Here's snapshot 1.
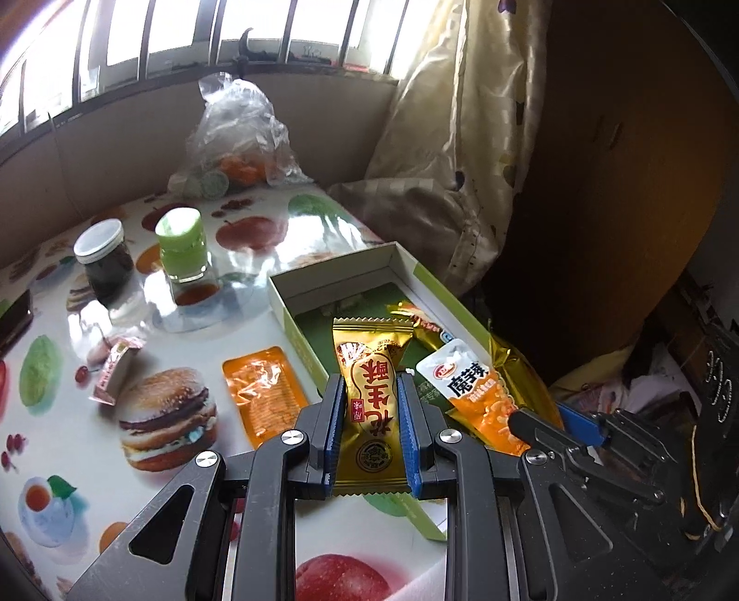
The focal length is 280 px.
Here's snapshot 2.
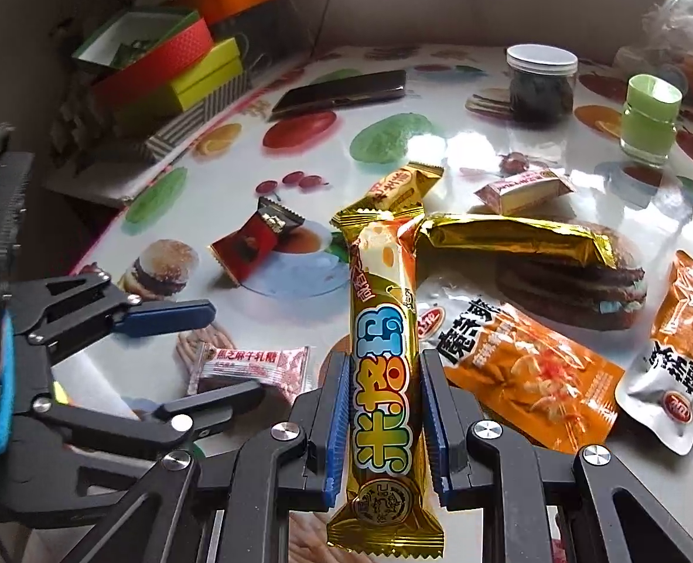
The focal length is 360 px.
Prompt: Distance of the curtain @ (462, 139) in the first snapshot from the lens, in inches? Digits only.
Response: 19.1

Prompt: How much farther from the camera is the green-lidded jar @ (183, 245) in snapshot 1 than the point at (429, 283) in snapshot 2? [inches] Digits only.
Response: 1.5

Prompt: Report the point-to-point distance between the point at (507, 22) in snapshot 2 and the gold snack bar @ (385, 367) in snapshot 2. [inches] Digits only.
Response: 22.5

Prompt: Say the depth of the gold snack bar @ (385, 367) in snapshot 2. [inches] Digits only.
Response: 4.2

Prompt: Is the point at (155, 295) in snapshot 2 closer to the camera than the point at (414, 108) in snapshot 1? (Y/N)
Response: Y.

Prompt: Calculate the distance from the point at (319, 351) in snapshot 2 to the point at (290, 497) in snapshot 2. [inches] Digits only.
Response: 4.8

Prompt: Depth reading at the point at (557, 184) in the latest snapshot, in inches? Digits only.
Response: 7.8

